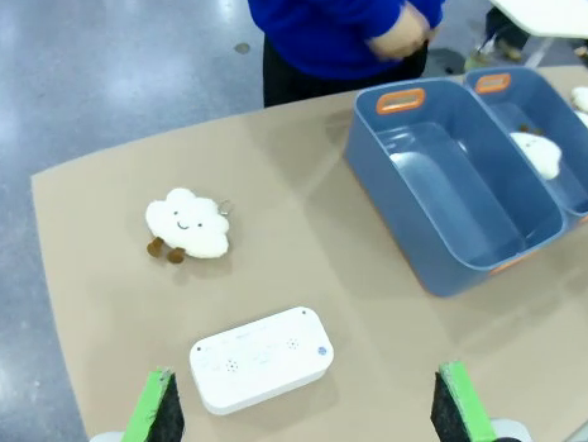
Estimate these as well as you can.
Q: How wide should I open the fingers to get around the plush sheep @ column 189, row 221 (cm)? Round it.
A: 9
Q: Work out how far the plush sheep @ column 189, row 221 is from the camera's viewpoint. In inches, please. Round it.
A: 20
